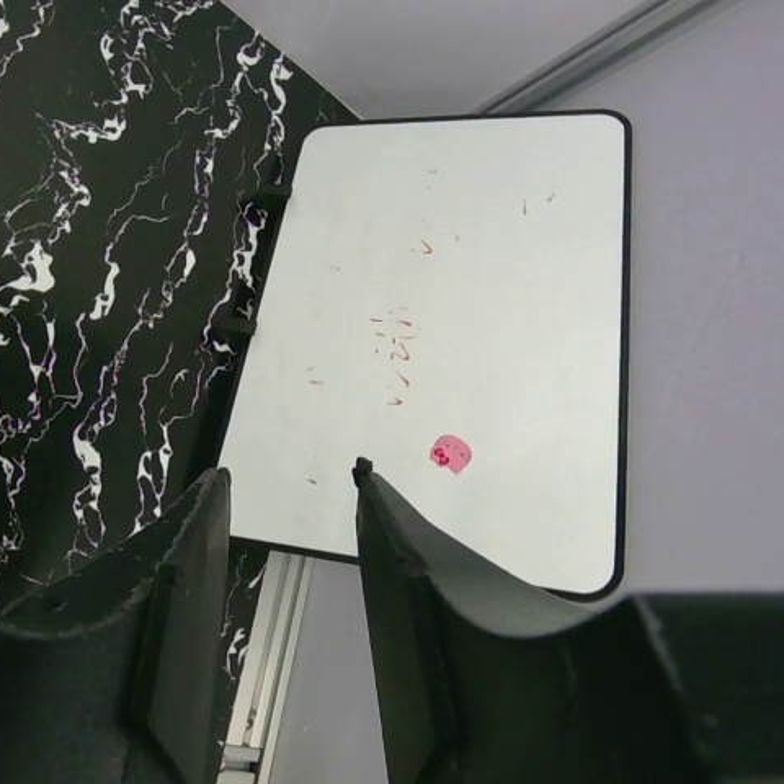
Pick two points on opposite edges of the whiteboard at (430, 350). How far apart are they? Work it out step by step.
Real size ≈ 28.7 cm
Opposite edges: (250, 347), (621, 354)
Apparent size = √((621 - 250)² + (354 - 347)²) = 371 px
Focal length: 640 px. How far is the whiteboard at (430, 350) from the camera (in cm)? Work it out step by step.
Depth = focal length · real size / apparent size = 640 · 28.7 / 371 = 49.5 cm
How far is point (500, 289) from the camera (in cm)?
50.8
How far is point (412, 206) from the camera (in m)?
0.56
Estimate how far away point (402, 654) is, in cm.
8.7
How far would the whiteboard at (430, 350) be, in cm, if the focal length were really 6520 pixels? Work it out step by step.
Depth = focal length · real size / apparent size = 6520 · 28.7 / 371 = 504.4 cm
